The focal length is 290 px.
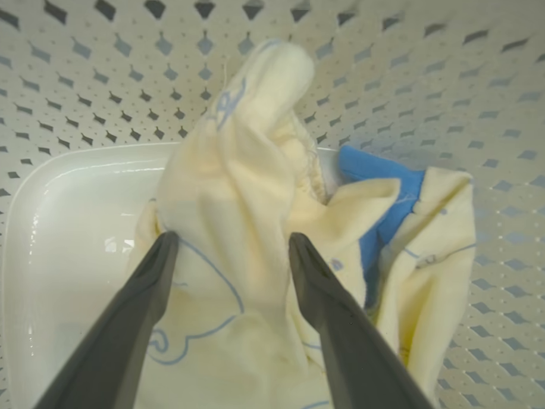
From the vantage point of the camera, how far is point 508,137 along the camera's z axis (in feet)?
0.352

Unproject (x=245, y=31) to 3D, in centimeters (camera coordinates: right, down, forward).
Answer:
(-0.8, -4.9, 8.1)

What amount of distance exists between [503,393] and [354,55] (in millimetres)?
140

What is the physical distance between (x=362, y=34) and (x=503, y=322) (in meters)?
0.122

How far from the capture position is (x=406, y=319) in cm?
13.2

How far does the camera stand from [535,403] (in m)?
0.112

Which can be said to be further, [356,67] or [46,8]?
[356,67]

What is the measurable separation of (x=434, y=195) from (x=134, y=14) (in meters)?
0.127

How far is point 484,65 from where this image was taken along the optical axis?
0.290ft

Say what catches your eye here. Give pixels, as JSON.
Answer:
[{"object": "clothes", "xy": [257, 146]}]

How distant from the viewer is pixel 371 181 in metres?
0.131

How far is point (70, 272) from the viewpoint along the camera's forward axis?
14.0 centimetres

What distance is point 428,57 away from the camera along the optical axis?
0.089 m

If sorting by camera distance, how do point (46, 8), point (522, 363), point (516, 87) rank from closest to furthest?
1. point (46, 8)
2. point (516, 87)
3. point (522, 363)

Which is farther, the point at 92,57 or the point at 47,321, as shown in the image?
the point at 47,321

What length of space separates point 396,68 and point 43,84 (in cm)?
12.1

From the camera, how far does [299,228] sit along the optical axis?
119mm

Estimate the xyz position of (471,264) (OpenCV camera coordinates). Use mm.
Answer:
(80, 24, 129)
